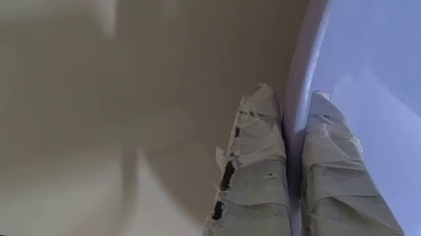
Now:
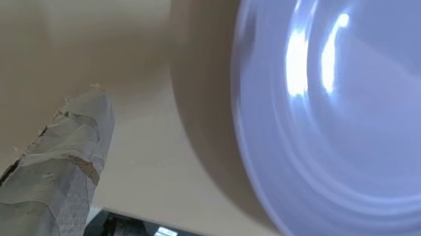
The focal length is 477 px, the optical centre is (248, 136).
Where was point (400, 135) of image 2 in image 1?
[414, 160]
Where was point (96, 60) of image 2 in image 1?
[69, 92]
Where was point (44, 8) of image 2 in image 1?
[5, 36]
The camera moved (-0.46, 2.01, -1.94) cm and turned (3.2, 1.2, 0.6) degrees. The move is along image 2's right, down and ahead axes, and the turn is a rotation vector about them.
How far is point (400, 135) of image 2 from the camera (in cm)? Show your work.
Same point in image 1: (414, 160)
Lens distortion: small
Without the rotation = (414, 160) rotated by (-3.2, -1.2, -0.6) degrees = (404, 185)
Shift in y = 185 - 135 = 50 px
Pixels from centre = 185 - 136 = 49 px
Depth = (focal length * move down - pixels from centre * move ahead) / shift = (477 * 2.01 - 49 * (-1.94)) / 50 = (958.77 - (-95.06)) / 50 = 1053.83 / 50 = 21.1 cm
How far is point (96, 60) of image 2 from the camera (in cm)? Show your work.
Same point in image 1: (69, 92)
Lens distortion: small
Without the rotation = (69, 92) rotated by (-3.2, -1.2, -0.6) degrees = (58, 120)
Shift in y = 120 - 60 = 60 px
Pixels from centre = 120 - 136 = -16 px
Depth = (focal length * move down - pixels from centre * move ahead) / shift = (477 * 2.01 - (-16) * (-1.94)) / 60 = (958.77 - 31.04) / 60 = 927.73 / 60 = 15.5 cm
